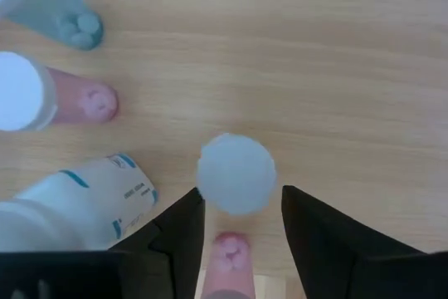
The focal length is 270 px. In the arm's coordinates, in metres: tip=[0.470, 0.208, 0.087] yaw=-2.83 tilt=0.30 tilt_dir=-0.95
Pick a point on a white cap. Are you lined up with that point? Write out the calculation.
White cap: at (12, 85)
Going straight down, the gripper lands at: (243, 198)
Offset right in the image ≈ -0.076 m
Offset up in the image ≈ 0.042 m
Image right, in the arm's axes = (cos(yaw), sin(yaw)) = (cos(-2.83), sin(-2.83)) = (-0.952, -0.307)
Image up, in the arm's axes = (-sin(yaw), cos(yaw)) = (0.307, -0.952)
Move = offset right × image right + offset up × image up = -0.076 × (-0.952, -0.307) + 0.042 × (0.307, -0.952) = (0.085, -0.017) m
New position = tip + move = (0.470, 0.208) + (0.085, -0.017) = (0.555, 0.191) m
Distance to move = √(0.085² + (-0.017)²) = 0.087 m
Lined up (within 0.02 m)? 0.087 ≥ 0.02, so no
